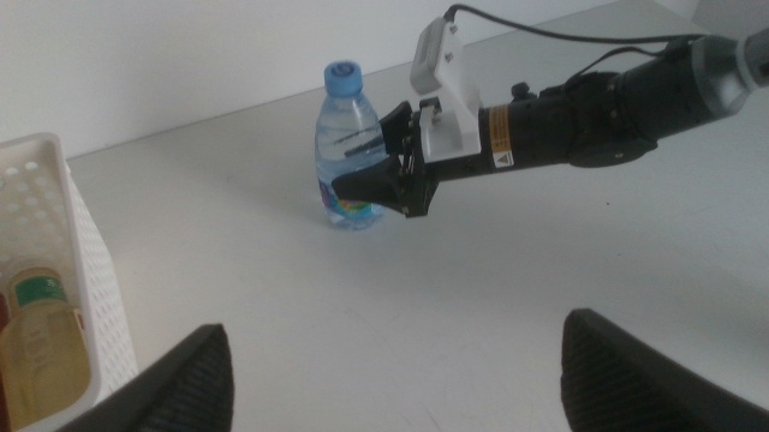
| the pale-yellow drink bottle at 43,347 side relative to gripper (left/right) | left |
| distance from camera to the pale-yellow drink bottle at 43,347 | 378 millimeters |
